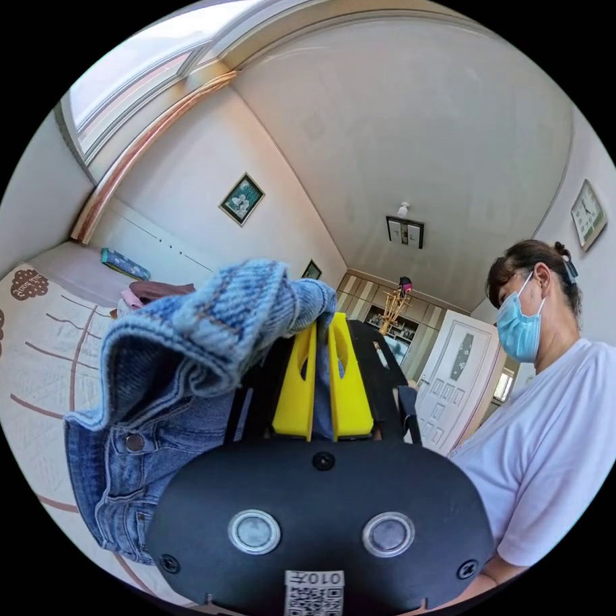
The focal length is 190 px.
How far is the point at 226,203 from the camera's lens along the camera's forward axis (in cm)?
260.4

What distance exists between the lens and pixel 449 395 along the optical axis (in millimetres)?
2299

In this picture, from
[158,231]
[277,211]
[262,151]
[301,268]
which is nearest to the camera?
[158,231]

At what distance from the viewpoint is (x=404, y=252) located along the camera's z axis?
149.80 inches

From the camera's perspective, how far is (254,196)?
114.60 inches

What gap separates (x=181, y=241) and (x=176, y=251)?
164mm

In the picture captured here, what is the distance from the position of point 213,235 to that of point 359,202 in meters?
2.615

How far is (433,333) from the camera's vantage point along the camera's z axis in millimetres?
4548

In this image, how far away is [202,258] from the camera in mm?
2623

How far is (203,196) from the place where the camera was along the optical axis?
229.1 cm

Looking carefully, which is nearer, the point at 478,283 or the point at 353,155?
the point at 353,155

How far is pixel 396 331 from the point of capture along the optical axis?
209.66 inches

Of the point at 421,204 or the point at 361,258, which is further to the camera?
the point at 361,258

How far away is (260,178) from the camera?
282.3 cm

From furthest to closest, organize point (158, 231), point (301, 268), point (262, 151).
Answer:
point (301, 268) > point (262, 151) > point (158, 231)

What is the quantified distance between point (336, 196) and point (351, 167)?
2.781ft

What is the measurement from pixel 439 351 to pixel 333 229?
142.53 inches

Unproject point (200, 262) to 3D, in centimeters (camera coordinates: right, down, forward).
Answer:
(-166.8, -71.3, 263.3)

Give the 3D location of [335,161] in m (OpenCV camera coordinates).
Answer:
(0.422, -2.362, 2.488)

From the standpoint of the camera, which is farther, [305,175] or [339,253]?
[339,253]

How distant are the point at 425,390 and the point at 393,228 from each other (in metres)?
2.948

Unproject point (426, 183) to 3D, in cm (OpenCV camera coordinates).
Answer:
(161.6, -174.7, 196.9)

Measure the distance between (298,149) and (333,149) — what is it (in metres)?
0.694
